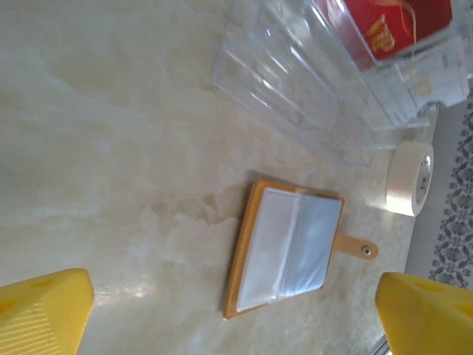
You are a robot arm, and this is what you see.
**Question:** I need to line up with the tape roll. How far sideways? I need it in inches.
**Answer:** 10 inches right

